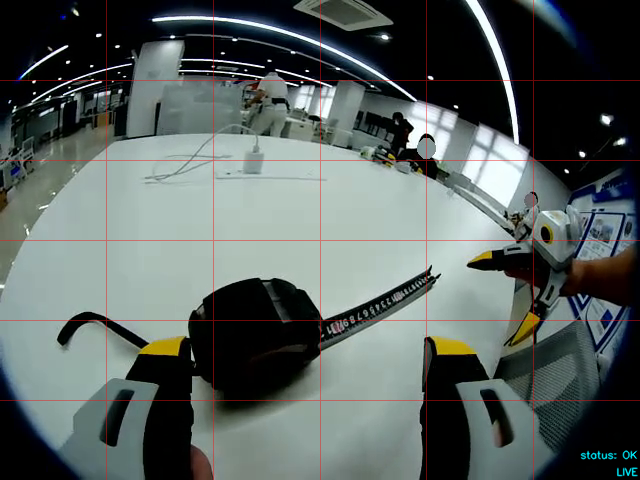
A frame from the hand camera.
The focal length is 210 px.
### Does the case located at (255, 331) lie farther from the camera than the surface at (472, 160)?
no

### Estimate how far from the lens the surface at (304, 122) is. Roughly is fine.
10 ft

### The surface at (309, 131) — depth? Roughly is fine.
10 ft

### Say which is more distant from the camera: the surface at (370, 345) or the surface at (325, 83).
the surface at (325, 83)

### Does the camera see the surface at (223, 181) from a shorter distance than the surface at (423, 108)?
yes

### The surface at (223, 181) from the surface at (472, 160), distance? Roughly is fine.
18 ft

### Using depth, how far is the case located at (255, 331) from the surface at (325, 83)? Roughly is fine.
23 ft

